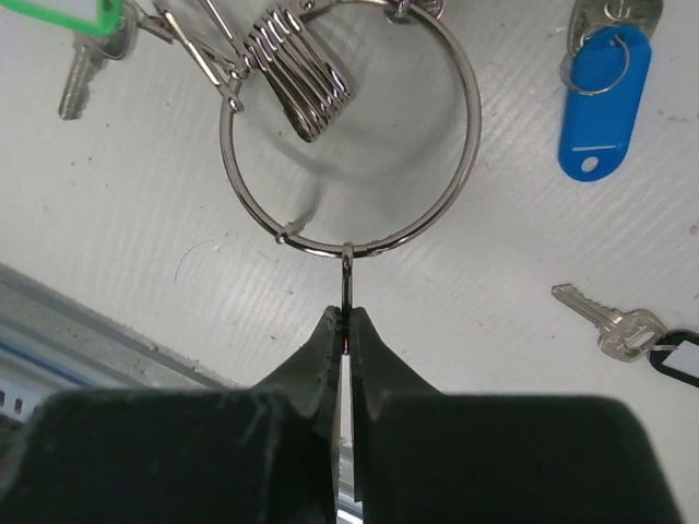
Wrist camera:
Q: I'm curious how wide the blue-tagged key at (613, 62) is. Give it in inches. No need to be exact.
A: 1 inch.
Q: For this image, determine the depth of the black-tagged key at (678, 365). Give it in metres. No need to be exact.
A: 0.18 metres.
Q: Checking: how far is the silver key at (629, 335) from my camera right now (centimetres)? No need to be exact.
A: 18 centimetres.
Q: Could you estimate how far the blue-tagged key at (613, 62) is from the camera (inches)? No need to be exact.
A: 5 inches.
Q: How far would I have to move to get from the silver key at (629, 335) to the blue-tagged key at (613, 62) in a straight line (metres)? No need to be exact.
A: 0.11 metres.
